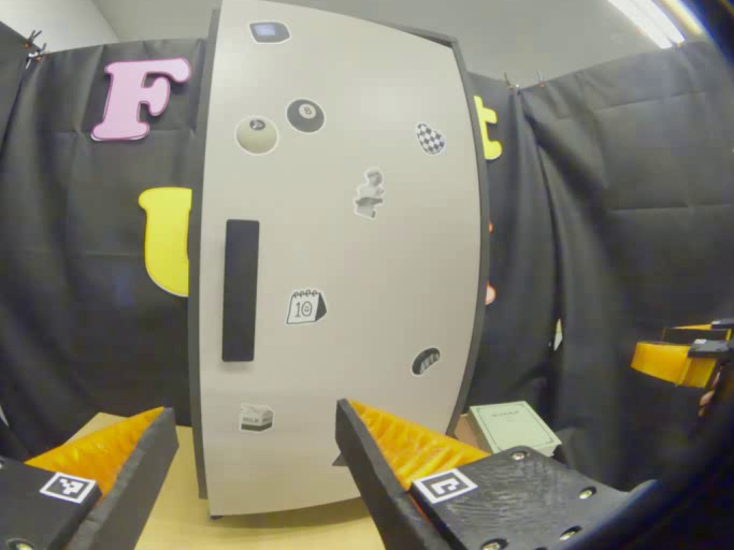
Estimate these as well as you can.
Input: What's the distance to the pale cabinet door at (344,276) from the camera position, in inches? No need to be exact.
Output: 15 in.
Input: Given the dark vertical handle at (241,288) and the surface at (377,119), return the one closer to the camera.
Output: The dark vertical handle at (241,288).
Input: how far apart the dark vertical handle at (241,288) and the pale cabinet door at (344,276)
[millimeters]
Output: 118 mm.
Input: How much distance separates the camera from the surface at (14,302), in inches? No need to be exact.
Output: 22 in.
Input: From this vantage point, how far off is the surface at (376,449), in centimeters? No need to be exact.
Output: 11 cm.
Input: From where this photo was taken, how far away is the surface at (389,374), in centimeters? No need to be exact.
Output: 43 cm.
